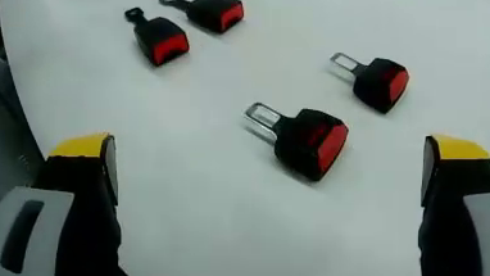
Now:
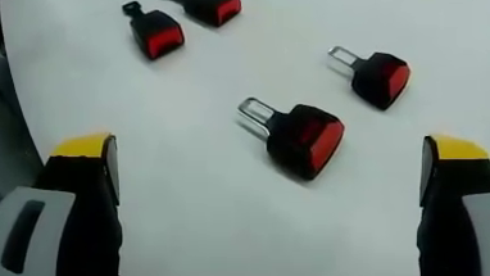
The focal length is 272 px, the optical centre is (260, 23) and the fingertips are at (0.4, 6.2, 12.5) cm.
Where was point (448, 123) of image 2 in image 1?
[449, 124]
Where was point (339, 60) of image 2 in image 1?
[340, 66]
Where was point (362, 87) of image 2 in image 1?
[363, 92]
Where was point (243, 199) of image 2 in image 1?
[251, 200]
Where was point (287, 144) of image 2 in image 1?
[295, 147]
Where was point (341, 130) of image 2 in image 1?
[346, 133]
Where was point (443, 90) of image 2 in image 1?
[441, 94]
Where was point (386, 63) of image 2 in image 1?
[386, 68]
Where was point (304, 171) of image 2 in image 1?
[311, 172]
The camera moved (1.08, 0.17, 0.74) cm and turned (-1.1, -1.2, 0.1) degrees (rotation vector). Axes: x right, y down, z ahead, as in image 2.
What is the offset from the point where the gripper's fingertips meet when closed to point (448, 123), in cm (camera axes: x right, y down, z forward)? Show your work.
In image 1: (449, 124)
Lens distortion: too large to triangulate
Depth ≈ 20.9 cm
Right of the camera ≈ 18.6 cm
Down from the camera ≈ 10.0 cm
Offset = (right, down, depth) - fingertips = (18.6, 10.0, 20.9) - (0.4, 6.2, 12.5) = (18.2, 3.8, 8.4) cm
Between the fingers? no
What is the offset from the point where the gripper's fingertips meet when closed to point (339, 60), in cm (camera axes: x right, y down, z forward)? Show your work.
In image 1: (340, 66)
Lens distortion: small
With the camera's turn undone = (340, 66) rotated by (1.1, 1.2, -0.1) degrees = (346, 61)
Shift in x = 346 - 339 = 7 px, too small to triangulate
Depth ≈ 29.2 cm
Right of the camera ≈ 8.7 cm
Down from the camera ≈ 4.2 cm
Offset = (right, down, depth) - fingertips = (8.7, 4.2, 29.2) - (0.4, 6.2, 12.5) = (8.3, -2.0, 16.7) cm
Between the fingers? no
